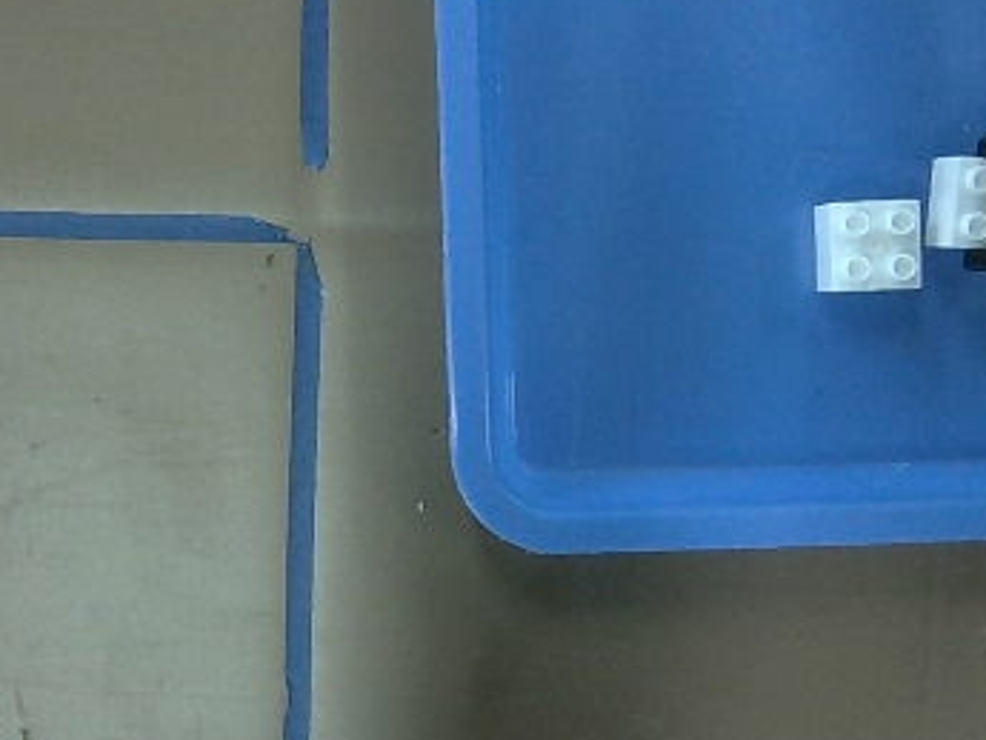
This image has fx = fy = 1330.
**Question:** Let's figure out how wide the block seen at (x=867, y=241) is. (Unit: cm) Reply in plain English.
**Answer:** I'd estimate 3.6 cm.

